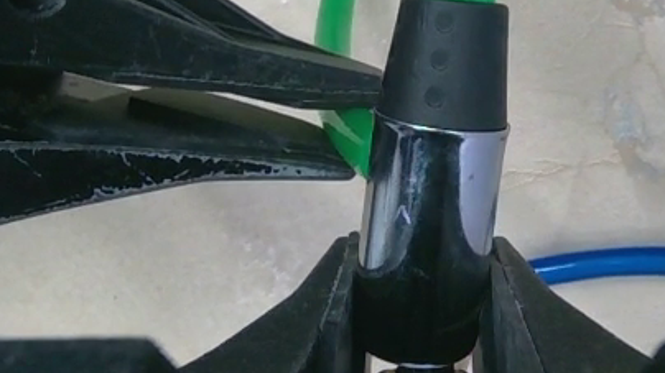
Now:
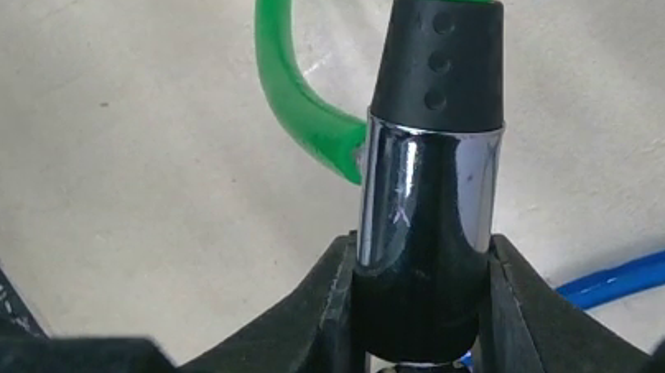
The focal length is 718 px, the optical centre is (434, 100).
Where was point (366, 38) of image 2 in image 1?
hidden
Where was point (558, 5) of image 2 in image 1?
hidden
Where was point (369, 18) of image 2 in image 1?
hidden
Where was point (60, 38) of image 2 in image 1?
out of view
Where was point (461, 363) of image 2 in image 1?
moved
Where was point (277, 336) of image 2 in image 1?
on the gripper
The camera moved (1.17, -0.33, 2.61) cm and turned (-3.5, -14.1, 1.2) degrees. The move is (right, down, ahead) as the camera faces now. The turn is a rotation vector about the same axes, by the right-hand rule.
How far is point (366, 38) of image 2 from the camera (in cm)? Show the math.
In image 1: hidden, so can't triangulate
Depth ~ 29.0 cm
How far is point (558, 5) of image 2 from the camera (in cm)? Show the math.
In image 1: hidden, so can't triangulate
Depth ~ 26.7 cm
